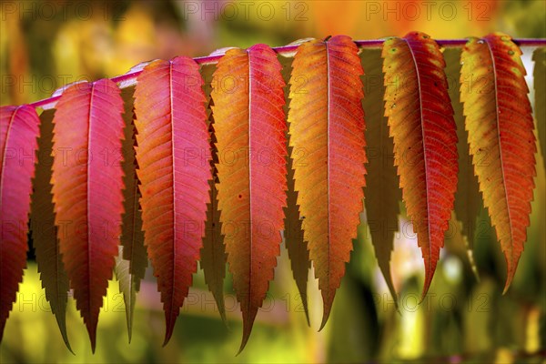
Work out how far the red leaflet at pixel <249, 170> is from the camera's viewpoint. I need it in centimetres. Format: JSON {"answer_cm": 32.5}
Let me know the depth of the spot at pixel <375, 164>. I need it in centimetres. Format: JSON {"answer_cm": 36.1}
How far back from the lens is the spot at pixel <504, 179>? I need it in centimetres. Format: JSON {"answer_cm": 33.2}
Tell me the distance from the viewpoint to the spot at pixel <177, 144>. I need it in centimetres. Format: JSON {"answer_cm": 32.8}
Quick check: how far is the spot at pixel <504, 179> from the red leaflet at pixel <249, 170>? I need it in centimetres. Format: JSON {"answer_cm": 8.8}
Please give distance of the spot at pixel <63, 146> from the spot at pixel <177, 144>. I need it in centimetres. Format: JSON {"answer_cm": 4.0}
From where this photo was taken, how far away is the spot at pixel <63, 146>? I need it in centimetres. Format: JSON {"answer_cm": 33.1}
